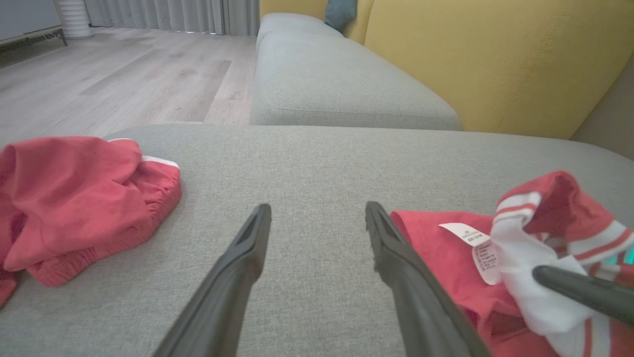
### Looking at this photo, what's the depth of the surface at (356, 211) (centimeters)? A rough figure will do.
Roughly 24 cm from the viewpoint.

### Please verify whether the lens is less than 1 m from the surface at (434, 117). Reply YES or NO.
YES

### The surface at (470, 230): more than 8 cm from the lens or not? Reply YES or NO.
YES

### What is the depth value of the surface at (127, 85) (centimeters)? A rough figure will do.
It's roughly 143 cm from the lens.

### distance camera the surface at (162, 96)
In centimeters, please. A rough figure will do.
The depth is 134 cm.

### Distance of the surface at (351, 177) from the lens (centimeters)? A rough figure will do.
Roughly 29 cm from the viewpoint.

